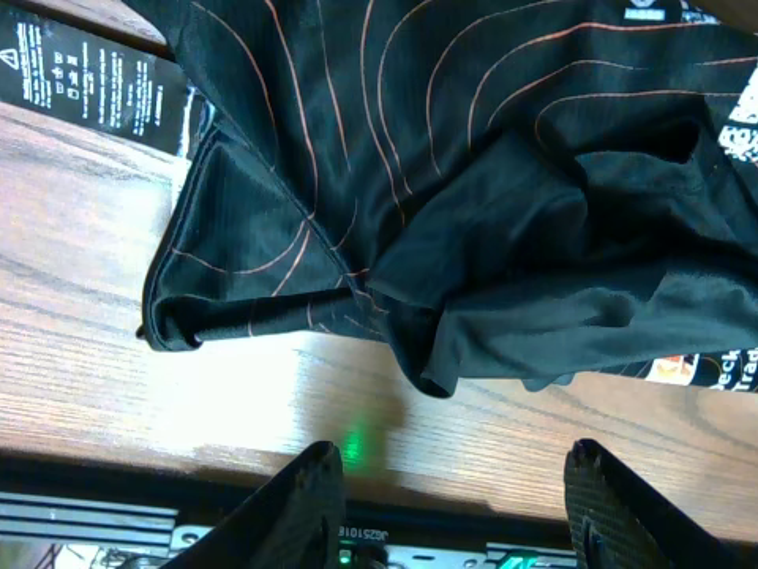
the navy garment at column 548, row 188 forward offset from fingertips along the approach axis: 87 millimetres
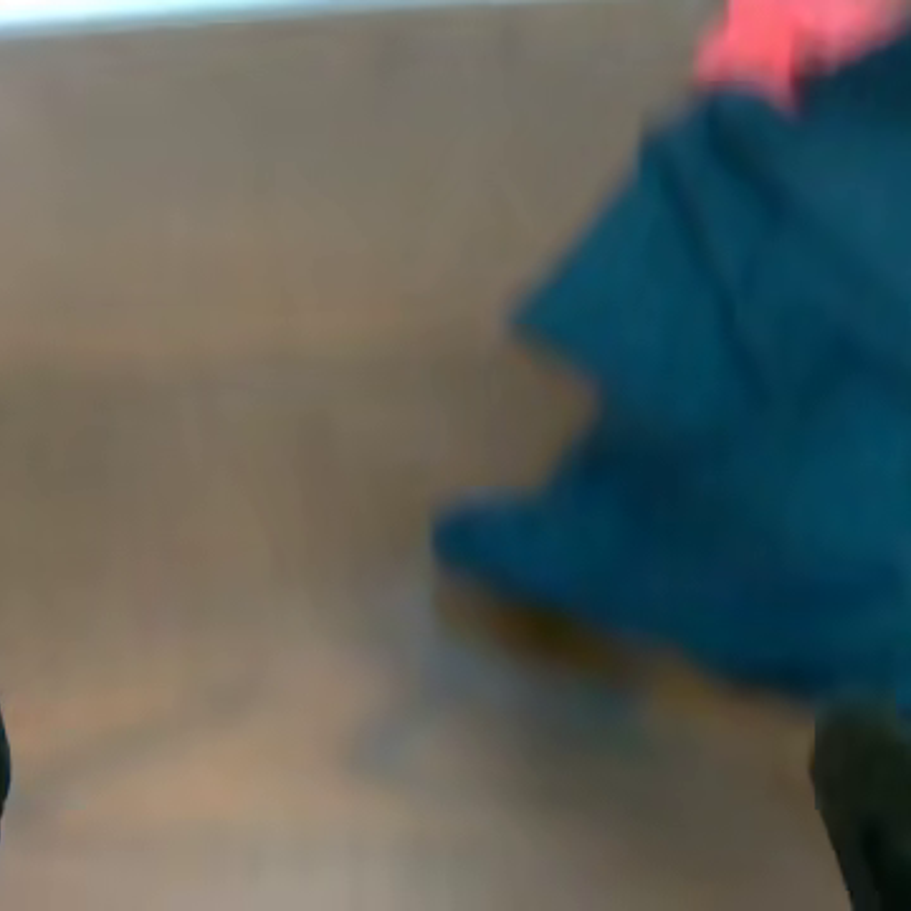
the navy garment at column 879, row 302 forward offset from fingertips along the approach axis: 298 millimetres
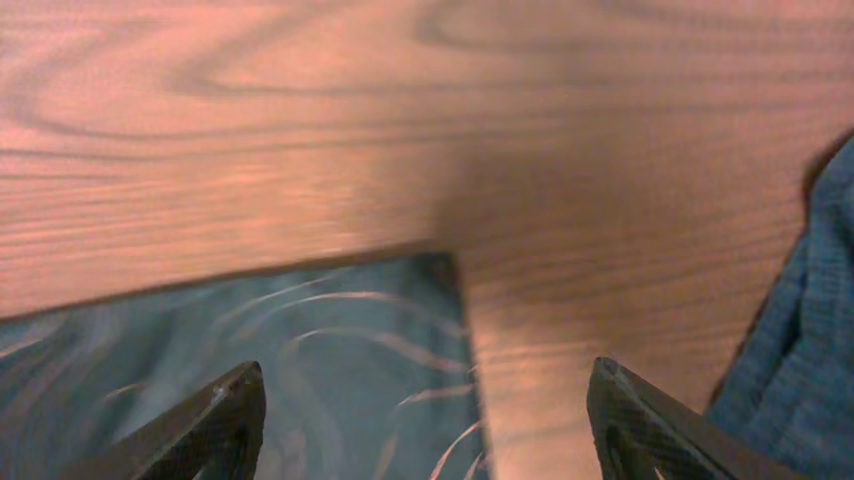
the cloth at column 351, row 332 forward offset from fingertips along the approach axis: 89 millimetres
